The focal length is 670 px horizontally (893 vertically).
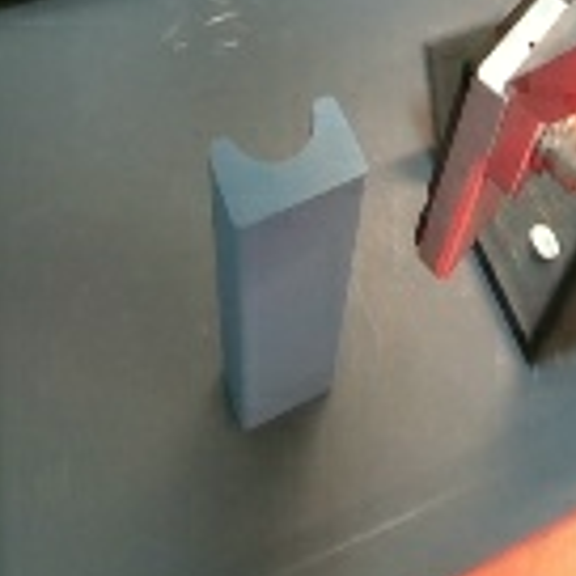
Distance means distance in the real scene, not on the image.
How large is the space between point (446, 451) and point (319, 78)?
0.15 m

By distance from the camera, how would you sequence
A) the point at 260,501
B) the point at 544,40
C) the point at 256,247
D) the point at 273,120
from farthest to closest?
1. the point at 273,120
2. the point at 260,501
3. the point at 256,247
4. the point at 544,40

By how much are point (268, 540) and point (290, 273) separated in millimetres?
83

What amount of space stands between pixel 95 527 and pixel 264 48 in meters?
0.19

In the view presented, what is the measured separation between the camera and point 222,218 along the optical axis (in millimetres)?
179

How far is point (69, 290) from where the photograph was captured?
27.3 cm

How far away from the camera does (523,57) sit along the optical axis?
0.10 meters

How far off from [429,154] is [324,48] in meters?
0.07

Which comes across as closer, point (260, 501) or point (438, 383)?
point (260, 501)

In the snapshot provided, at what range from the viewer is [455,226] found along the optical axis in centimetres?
12.3

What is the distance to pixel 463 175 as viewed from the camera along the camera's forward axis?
116 millimetres

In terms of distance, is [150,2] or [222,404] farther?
[150,2]

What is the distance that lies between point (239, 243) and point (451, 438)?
0.12 m

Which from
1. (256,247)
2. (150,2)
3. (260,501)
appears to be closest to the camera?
(256,247)

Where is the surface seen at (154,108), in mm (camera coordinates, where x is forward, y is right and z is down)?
(315, -65, -66)

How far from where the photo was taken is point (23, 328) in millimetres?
265

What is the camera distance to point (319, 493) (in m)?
0.25

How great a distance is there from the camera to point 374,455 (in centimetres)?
25.2

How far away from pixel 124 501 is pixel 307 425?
0.07m

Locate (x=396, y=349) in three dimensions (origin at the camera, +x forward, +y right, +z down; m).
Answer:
(0.269, 0.042, 0.018)

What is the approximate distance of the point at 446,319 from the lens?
0.904 feet

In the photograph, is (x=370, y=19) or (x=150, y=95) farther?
(x=370, y=19)

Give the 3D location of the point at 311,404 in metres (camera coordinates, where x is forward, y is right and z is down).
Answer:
(0.259, 0.009, 0.033)
